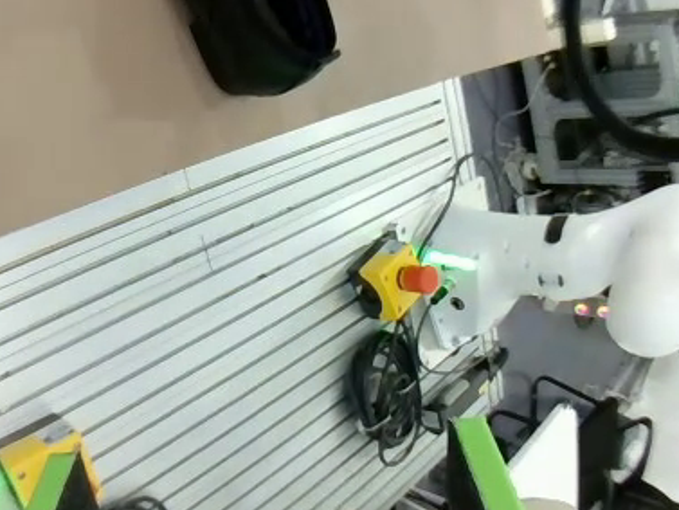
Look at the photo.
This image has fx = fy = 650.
Input: distance from camera to pixel x=35, y=307? No need to be exact. Spell it out.
Output: five hundred fifty-one millimetres
Input: How far apart are pixel x=20, y=49 and pixel x=224, y=127 in real space, point to point? No need to be exact. Spell it out.
Output: one hundred eighty-one millimetres
Input: Which object, pixel x=20, y=49 or pixel x=222, y=273, has more distance to the camera?
Output: pixel x=222, y=273
Input: distance camera pixel x=251, y=91
No need to be exact. Spell it out.
Output: four hundred ninety-six millimetres
Input: Give the 3D distance separating pixel x=35, y=307 and pixel x=222, y=273. No need to be exact. Spell it out.
Output: two hundred seventeen millimetres
